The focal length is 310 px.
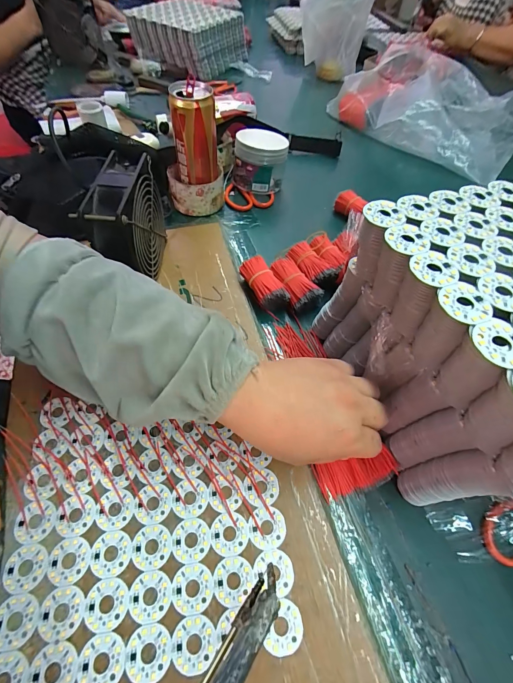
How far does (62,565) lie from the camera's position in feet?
0.77

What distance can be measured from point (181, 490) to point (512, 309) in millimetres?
277

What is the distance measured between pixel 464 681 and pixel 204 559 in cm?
19.9

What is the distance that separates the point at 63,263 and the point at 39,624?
10.09 inches

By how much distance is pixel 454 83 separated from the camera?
747 mm

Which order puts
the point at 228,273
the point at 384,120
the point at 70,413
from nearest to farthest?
the point at 70,413 → the point at 228,273 → the point at 384,120

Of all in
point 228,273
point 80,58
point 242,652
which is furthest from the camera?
point 80,58

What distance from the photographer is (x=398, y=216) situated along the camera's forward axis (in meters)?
0.24

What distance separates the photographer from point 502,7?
942 millimetres

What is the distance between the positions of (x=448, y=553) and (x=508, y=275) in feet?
0.73

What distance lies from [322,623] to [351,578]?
0.04 m

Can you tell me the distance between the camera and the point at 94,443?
28.5cm

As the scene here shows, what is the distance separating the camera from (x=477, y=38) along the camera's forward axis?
3.167 feet

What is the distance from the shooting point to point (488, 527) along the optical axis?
0.26m

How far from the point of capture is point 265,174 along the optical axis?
478 millimetres

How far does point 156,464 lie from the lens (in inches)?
10.92

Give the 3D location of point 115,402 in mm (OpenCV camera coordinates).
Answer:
(-110, 47, 241)

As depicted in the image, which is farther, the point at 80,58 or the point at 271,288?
the point at 80,58

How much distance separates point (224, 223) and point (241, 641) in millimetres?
468

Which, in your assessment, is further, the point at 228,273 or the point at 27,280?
the point at 228,273

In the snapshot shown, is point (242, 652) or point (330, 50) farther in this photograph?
point (330, 50)

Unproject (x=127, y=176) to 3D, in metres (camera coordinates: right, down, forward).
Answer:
(-0.134, -0.172, 0.321)

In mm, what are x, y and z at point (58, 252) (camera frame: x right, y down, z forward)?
(-145, -66, 228)
